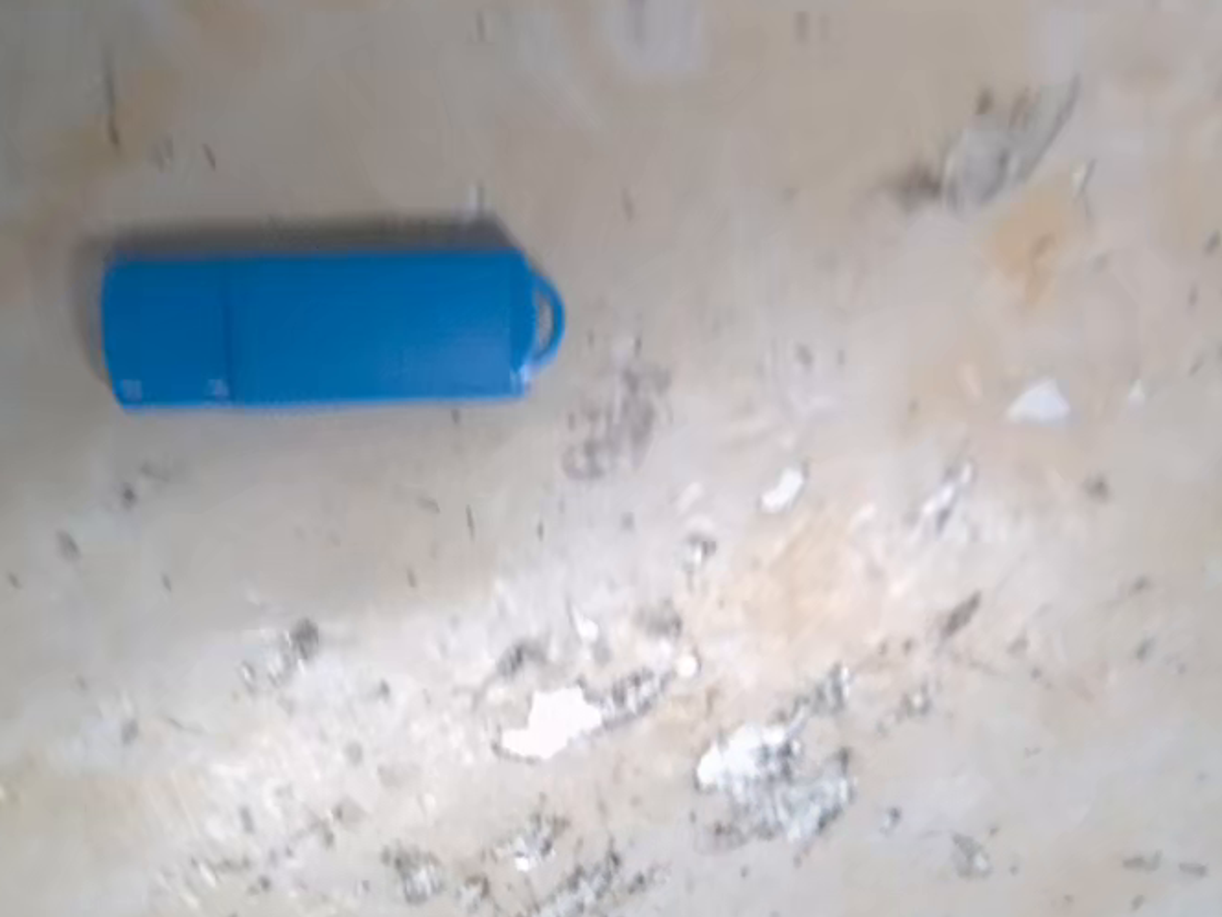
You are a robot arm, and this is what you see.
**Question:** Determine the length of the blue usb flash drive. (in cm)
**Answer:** 5.4

